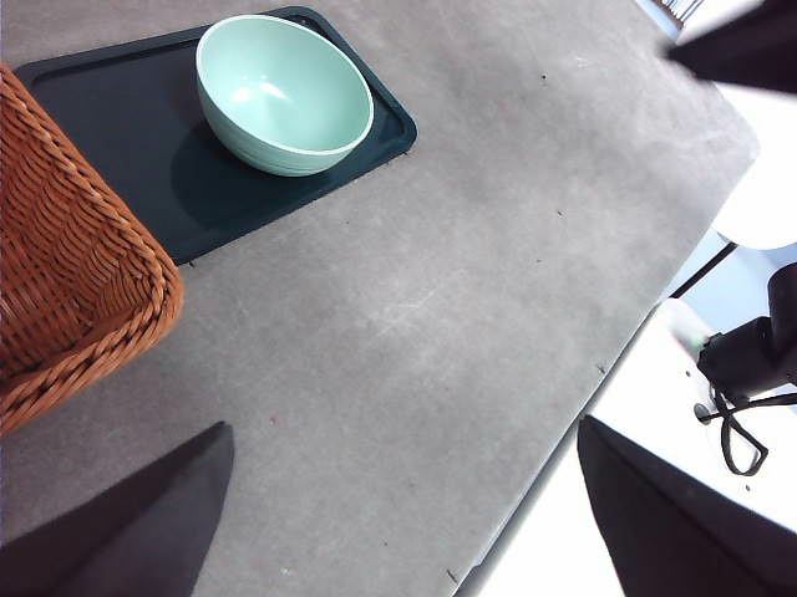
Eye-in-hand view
- If I push the wicker basket at pixel (90, 286) from its right side, will it move away from the centre or toward the centre of the photo?
- Away from the centre.
- Which vertical edge of the picture, left or right, is nearest to the wicker basket at pixel (90, 286)?
- Left.
